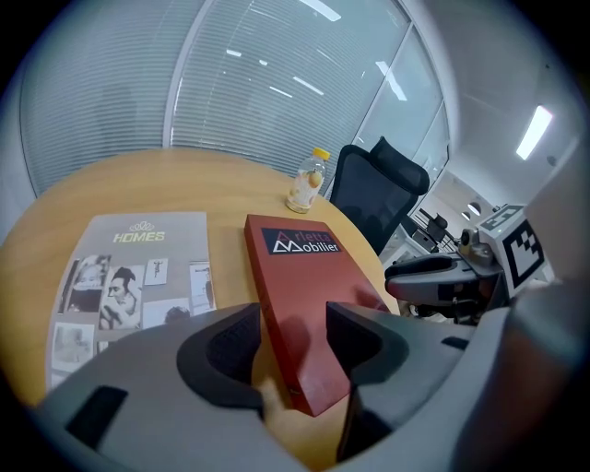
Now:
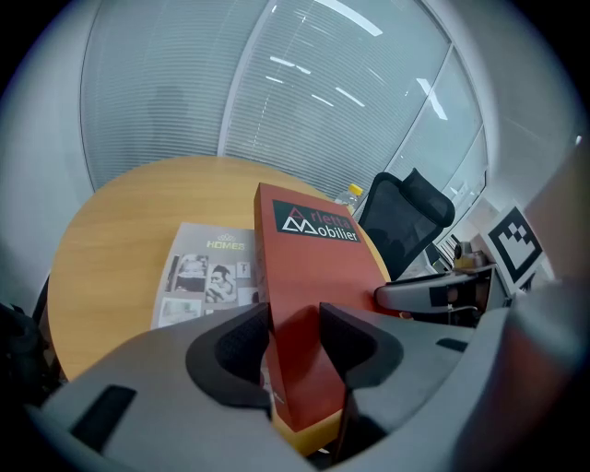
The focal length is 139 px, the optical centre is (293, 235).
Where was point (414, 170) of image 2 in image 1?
[381, 138]
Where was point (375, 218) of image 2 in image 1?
[347, 196]
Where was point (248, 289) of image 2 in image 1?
[160, 304]
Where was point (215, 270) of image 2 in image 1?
[115, 276]
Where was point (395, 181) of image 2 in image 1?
[363, 153]
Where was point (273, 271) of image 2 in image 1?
moved
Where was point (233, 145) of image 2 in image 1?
[180, 134]
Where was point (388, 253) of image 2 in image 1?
[366, 229]
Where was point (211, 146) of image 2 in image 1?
[155, 138]
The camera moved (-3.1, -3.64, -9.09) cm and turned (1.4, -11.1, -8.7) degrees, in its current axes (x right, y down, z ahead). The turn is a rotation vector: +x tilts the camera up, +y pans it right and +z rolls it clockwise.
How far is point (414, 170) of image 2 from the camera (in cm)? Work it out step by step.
Match in image 1: (381, 138)
Lens distortion: too large to triangulate
Estimated depth ~ 48.3 cm
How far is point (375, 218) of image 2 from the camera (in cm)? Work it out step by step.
Match in image 1: (347, 196)
Lens distortion: too large to triangulate
Estimated depth ~ 68.5 cm
